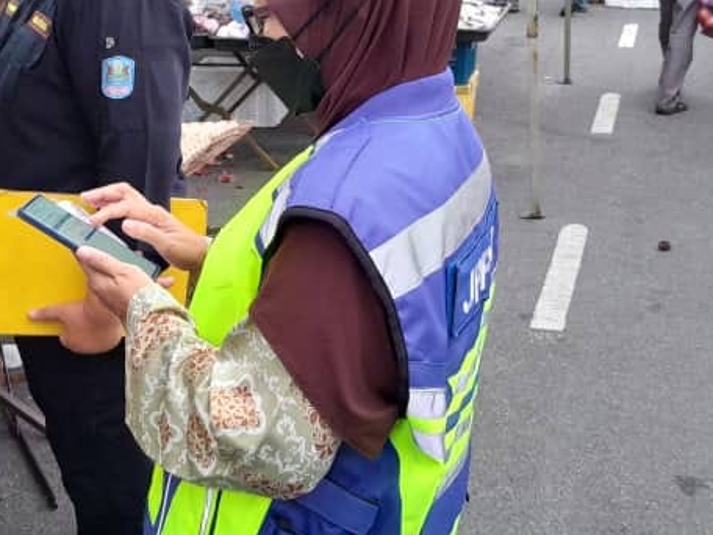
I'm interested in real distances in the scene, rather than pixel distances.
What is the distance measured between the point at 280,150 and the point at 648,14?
6936mm

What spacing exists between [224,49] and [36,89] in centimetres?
525

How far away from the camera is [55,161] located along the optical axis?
272 centimetres

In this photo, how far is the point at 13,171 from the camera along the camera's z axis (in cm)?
273

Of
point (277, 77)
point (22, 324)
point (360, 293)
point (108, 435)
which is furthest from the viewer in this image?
point (108, 435)

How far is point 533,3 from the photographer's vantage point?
6878 mm

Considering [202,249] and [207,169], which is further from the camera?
[207,169]

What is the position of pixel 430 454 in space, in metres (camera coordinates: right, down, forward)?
(0.10, 0.25, 1.67)

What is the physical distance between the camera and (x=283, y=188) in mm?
1625

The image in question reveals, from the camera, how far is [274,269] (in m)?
1.55

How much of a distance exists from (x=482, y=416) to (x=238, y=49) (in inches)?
149

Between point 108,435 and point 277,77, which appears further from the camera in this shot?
point 108,435

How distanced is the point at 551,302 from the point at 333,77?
14.3 ft

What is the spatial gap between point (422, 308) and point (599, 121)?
8.11m

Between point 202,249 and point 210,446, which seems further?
point 202,249

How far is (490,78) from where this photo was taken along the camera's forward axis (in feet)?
35.4

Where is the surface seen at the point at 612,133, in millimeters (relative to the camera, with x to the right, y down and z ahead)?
(1847, -983, 9043)

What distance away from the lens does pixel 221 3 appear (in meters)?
8.08

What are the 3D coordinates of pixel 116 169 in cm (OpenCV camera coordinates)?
(-53, -22, 262)

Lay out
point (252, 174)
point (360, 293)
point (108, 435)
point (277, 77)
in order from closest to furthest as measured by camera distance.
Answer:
1. point (360, 293)
2. point (277, 77)
3. point (108, 435)
4. point (252, 174)

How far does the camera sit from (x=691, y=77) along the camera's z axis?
10783 millimetres

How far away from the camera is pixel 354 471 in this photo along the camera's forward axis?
1659 millimetres

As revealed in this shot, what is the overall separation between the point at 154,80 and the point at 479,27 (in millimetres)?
5791
